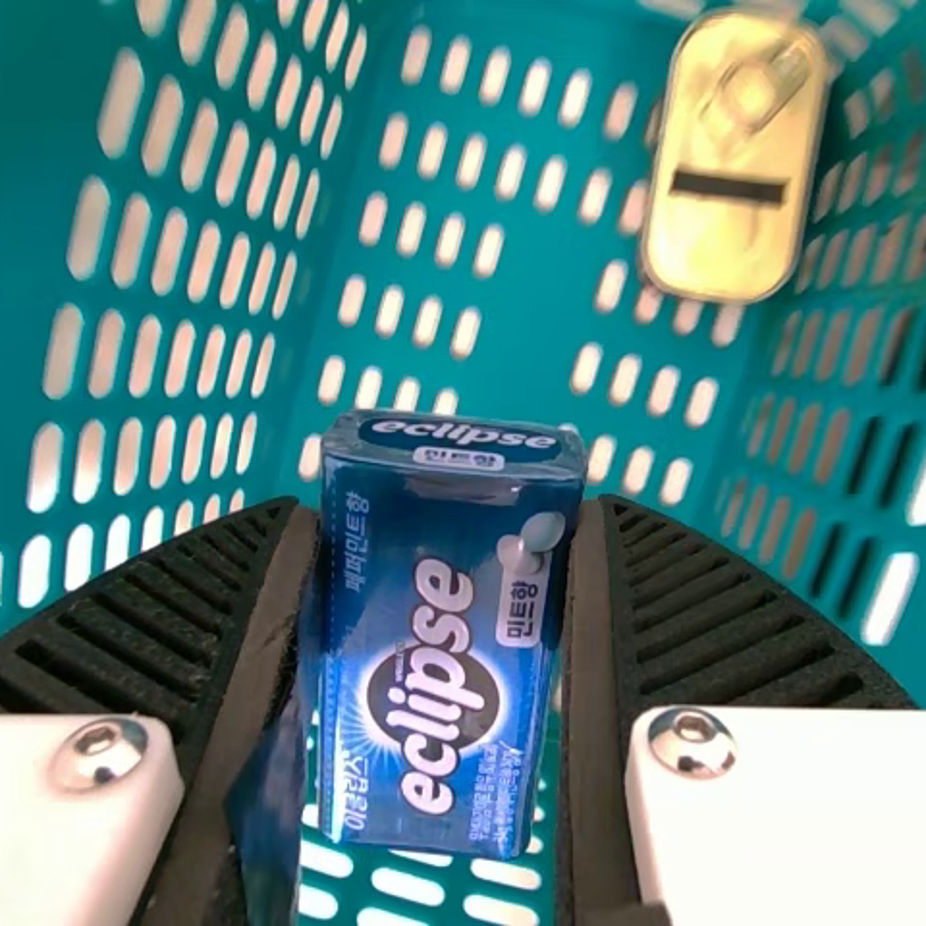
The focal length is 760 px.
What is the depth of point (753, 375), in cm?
32.0
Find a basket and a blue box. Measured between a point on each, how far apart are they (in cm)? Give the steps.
Basket: at (184, 230), depth ≈ 23.7 cm
Blue box: at (446, 512), depth ≈ 11.1 cm
Difference in the image plane ≈ 12.1 cm
Depth difference = 23.7 − 11.1 = 12.6 cm
Total distance = √(difference in the image plane² + depth difference²) = √(12.1² + 12.6²) = 17.5 cm
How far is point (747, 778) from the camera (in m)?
0.06
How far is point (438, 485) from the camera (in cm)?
11.0
